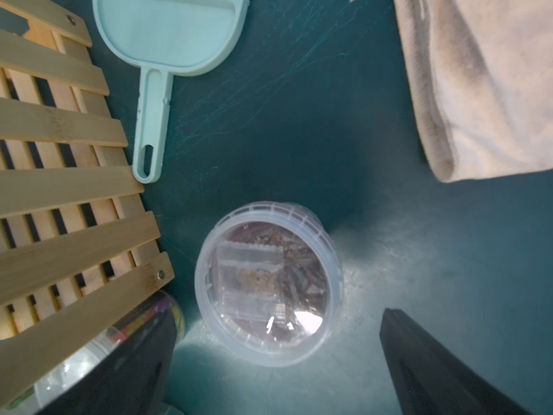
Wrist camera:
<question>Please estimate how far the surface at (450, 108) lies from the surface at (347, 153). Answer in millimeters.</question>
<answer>From the surface at (450, 108) to the surface at (347, 153) it is 58 millimeters.</answer>
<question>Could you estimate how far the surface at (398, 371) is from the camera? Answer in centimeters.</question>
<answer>The surface at (398, 371) sits 9.1 centimeters from the camera.</answer>
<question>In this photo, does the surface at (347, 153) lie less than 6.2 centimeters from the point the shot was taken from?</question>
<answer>No.</answer>
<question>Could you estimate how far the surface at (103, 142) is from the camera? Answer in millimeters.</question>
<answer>In camera coordinates, the surface at (103, 142) has a depth of 167 millimeters.</answer>
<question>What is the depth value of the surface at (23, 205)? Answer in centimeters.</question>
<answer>The distance from the camera to the surface at (23, 205) is 11.5 centimeters.</answer>
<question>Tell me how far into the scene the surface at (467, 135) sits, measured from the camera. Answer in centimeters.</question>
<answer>Measured from the camera, the surface at (467, 135) is 12.4 centimeters away.</answer>
